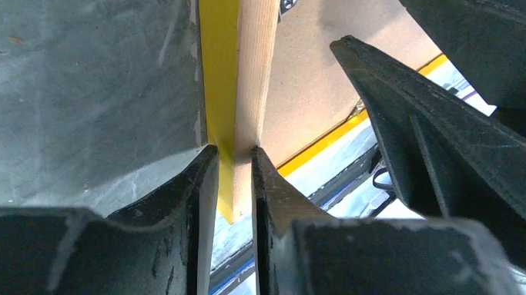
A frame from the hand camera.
Q: how far the rail at (230, 41) from gripper fingers
No need to be exact.
A: Around 0.06 m
